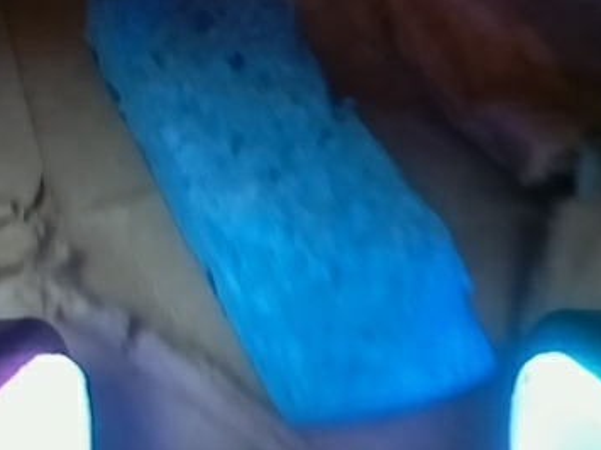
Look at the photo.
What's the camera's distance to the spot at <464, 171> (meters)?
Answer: Around 0.091 m
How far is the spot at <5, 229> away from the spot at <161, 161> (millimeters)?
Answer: Around 28 mm
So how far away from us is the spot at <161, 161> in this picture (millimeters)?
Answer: Around 77 mm
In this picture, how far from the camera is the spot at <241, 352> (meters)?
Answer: Around 0.083 m
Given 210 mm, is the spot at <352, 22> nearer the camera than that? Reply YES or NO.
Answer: YES
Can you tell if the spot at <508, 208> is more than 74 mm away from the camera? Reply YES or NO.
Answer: YES
